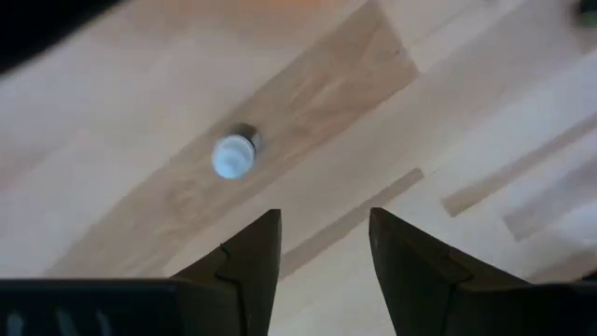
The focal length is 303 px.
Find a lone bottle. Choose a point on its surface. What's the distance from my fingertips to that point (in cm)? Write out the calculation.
Where the fingertips would meet: pixel (328, 224), depth ≈ 11.0 cm
Lone bottle: pixel (233, 156), depth ≈ 13.7 cm
Forward = object depth - fingertip depth = 13.7 - 11.0 = 2.7 cm
Right of the fingertips ≈ -4.0 cm
Down from the fingertips ≈ -2.6 cm
Distance = sqrt(forward^2 + right^2 + down^2) = sqrt(2.7^2 + (-4.0)^2 + (-2.6)^2) = 5.5 cm
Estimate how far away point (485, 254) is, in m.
0.206
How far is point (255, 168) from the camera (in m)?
0.181
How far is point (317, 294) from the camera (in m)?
0.216
